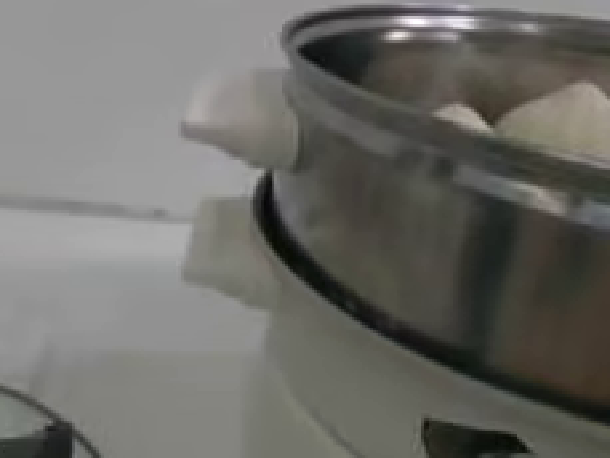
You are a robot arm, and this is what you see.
By my estimate, point (560, 193) is 24.2 cm from the camera.
Ranking point (462, 73) and point (86, 259) by depth, the farther comes out as point (86, 259).
Point (376, 403) has a depth from the camera of 30.4 cm.
As the crow flies, point (462, 73) to point (336, 217) is 18.5 cm.
Between point (336, 217) and point (78, 11), the more distant from the lens is point (78, 11).
The z-distance from the camera to point (510, 118) is 44.3 cm.
